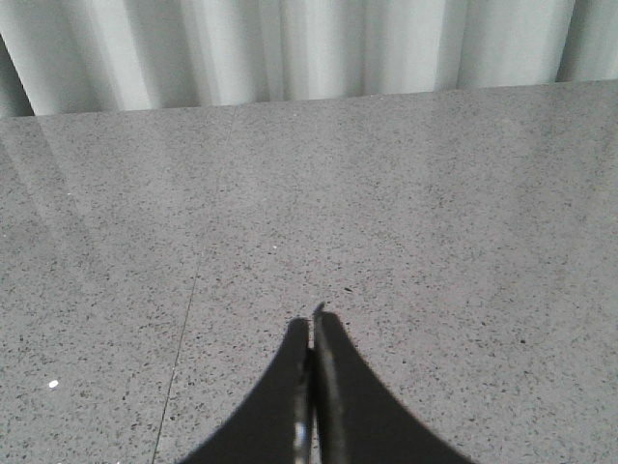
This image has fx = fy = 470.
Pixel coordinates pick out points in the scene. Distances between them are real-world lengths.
The direct distance between the point at <454, 25> and the point at <191, 442> works out to 56.8 centimeters.
Comparing how far the point at <191, 442> and the point at <248, 437> are from the camera, the nearer is the point at <248, 437>.
The point at <300, 372> and the point at <585, 39> sit about 73.0 centimeters from each other.
The depth of the point at <300, 372> is 8.6 centimeters.
The camera sees the point at <235, 433> at a depth of 6.9 centimeters.
The point at <585, 39> and the point at <444, 370> differ in depth, and the closer of them is the point at <444, 370>.
